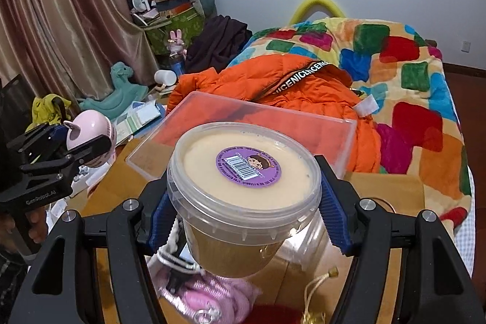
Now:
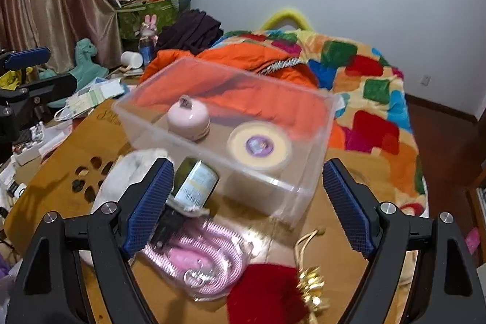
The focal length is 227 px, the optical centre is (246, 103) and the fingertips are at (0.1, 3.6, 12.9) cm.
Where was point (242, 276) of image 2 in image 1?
[247, 318]
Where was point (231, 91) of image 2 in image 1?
[250, 115]
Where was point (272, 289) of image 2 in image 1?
out of view
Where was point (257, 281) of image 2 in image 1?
[261, 323]
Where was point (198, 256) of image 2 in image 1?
[208, 299]
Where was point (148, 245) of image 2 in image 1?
[165, 289]
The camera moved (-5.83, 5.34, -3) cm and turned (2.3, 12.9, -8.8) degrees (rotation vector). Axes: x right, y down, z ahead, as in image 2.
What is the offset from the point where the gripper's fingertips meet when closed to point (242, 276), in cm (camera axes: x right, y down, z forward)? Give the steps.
Same point in image 1: (247, 318)
Lens distortion: too large to triangulate
Depth by eye ~ 16.5 cm
Right of the camera ~ -0.4 cm
Down from the camera ~ 16.0 cm
From the fingertips = (right, down, depth) - fingertips = (-0.4, 16.0, 16.5) - (0.1, 3.6, 12.9) = (-0.5, 12.4, 3.6) cm
Between the fingers? no
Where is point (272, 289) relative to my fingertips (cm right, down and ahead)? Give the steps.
Same point in image 1: out of view, so can't triangulate
Depth by eye ~ 15.2 cm
Right of the camera ~ 2.4 cm
Down from the camera ~ 16.8 cm
From the fingertips = (right, down, depth) - fingertips = (2.4, 16.8, 15.2) - (0.1, 3.6, 12.9) = (2.3, 13.2, 2.3) cm
Between the fingers? no
